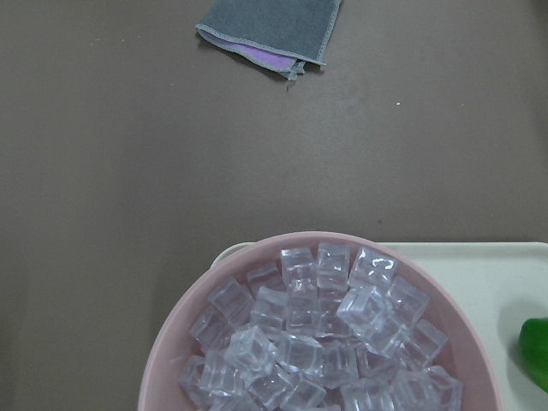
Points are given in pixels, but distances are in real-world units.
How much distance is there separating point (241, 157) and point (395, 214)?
152 millimetres

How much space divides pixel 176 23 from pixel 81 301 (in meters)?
0.297

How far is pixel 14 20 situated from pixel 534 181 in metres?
0.559

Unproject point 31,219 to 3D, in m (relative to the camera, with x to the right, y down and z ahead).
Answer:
(-0.222, 0.014, 0.360)

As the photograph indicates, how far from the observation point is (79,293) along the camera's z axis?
339 mm

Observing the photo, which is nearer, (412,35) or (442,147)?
(442,147)

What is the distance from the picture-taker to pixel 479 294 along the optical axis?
0.331 metres

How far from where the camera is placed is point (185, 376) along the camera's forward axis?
0.262m

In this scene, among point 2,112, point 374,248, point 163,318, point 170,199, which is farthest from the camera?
point 2,112

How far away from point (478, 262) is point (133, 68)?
379 mm

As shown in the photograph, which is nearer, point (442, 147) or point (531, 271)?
point (531, 271)

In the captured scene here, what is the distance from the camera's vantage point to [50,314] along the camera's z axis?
0.334m

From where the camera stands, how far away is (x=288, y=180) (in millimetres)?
369

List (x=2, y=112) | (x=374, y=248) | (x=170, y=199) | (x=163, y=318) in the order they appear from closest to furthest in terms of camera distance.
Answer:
1. (x=374, y=248)
2. (x=163, y=318)
3. (x=170, y=199)
4. (x=2, y=112)

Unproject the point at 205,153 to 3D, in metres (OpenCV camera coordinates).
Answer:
(-0.066, -0.048, 0.379)

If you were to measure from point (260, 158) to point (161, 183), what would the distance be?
96 mm

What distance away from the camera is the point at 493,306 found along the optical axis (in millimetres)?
328

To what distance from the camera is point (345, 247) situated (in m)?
0.251

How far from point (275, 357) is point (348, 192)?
0.566ft

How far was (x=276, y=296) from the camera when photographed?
0.254 m

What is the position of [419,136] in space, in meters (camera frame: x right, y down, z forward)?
(0.139, -0.065, 0.382)

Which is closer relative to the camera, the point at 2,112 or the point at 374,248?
the point at 374,248

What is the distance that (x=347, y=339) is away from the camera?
0.258 metres
